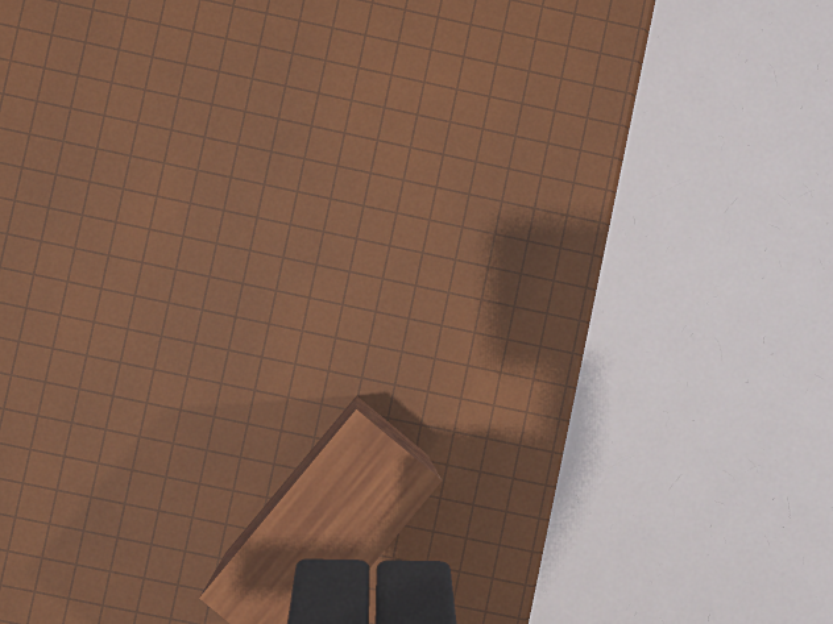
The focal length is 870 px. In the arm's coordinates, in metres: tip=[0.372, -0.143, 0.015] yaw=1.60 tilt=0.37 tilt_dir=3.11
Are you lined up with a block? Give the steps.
Block: pixel (324, 515)
Going straight down, the gripper lands at: (366, 493)
Gap right in the picture ≈ -0.009 m
Gap up in the picture ≈ -0.006 m
Picture right, in the arm's axes = (cos(yaw), sin(yaw)) = (cos(1.60), sin(1.60)) = (-0.029, 1.000)
Picture up, in the arm's axes = (-sin(yaw), cos(yaw)) = (-1.000, -0.029)
Move = gap right · picture right + gap up · picture up = -0.009 · (-0.029, 1.000) + (-0.006) · (-1.000, -0.029) = (0.006, -0.009) m
Goal = tip + move = (0.372, -0.143) + (0.006, -0.009) = (0.378, -0.152) m
Distance to move = √(0.006² + (-0.009)²) = 0.011 m
Lined up (within 0.02 m)? 0.011 < 0.02, so yes
